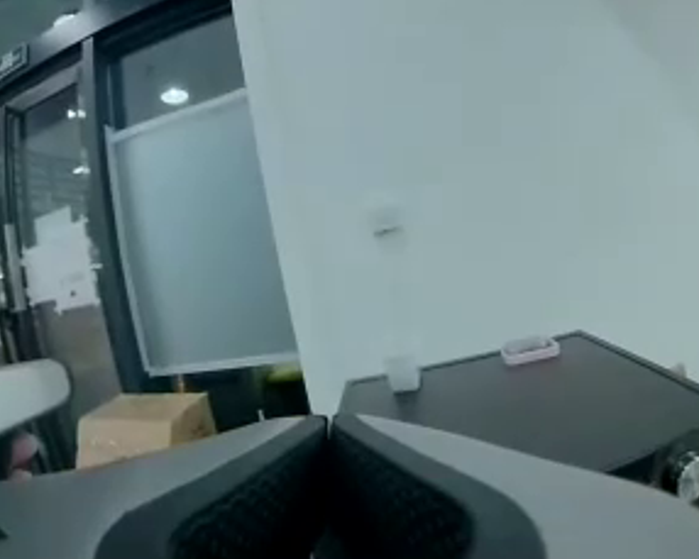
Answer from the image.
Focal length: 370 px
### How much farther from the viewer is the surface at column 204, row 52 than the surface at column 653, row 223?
around 39.3 cm

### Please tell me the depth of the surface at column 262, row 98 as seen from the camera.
around 113.1 cm

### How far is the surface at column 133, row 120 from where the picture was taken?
around 152.2 cm

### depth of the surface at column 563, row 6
around 99.6 cm

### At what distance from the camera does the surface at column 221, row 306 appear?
around 156.4 cm

